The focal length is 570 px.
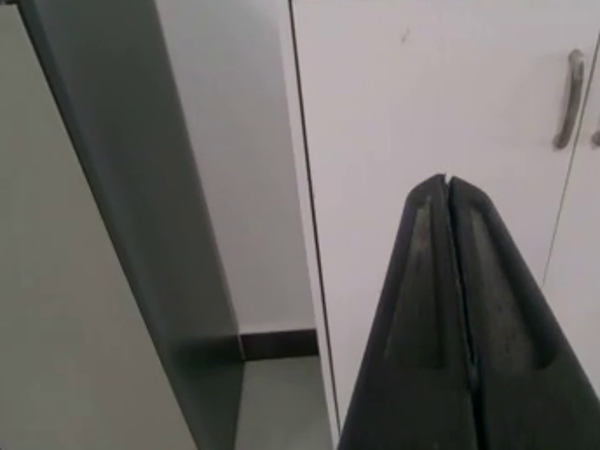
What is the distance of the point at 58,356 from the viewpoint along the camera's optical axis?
732 millimetres

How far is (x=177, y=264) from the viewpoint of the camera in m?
0.797

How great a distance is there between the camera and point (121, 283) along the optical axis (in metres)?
0.655

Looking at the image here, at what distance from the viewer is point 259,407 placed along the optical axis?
107.7 centimetres

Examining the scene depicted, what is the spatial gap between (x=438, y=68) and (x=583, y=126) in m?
0.178

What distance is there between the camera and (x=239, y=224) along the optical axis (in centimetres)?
96.5

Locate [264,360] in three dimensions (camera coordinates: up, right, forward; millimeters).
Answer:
(-267, -66, 1147)

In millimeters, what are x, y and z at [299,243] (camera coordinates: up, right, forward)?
(-31, 2, 976)

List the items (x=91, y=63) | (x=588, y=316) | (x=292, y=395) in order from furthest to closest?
(x=292, y=395) → (x=588, y=316) → (x=91, y=63)

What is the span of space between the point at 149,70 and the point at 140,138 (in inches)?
3.69

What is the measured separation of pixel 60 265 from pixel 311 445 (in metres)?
0.572

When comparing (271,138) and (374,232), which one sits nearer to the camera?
(374,232)

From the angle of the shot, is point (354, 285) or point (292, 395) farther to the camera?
point (292, 395)

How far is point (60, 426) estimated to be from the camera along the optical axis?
818 millimetres

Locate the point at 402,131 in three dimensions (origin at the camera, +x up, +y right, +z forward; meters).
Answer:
(0.095, 0.104, 0.566)

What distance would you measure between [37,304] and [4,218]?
0.117m

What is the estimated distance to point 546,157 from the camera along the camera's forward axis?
0.585m

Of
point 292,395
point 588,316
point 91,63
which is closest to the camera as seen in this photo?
point 91,63

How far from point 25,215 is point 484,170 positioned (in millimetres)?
468

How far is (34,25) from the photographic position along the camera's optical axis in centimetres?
49.3

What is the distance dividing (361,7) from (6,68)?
0.300 m

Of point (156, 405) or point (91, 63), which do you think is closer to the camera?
point (91, 63)

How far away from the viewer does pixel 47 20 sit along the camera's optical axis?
1.650ft
